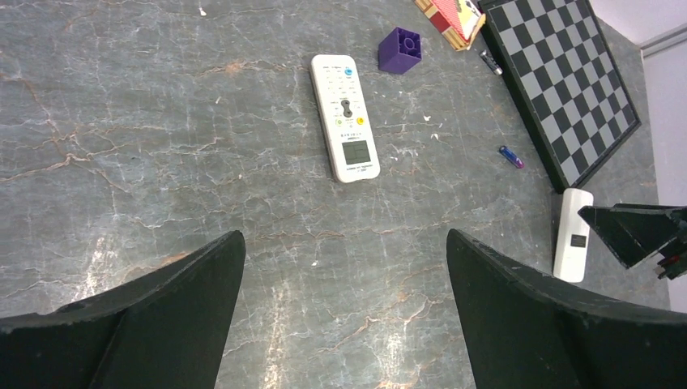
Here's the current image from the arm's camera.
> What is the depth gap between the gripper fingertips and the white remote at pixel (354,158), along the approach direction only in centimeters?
16.9 centimetres ahead.
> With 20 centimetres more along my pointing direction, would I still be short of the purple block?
yes
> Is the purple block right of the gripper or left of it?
For the purple block, it's right.
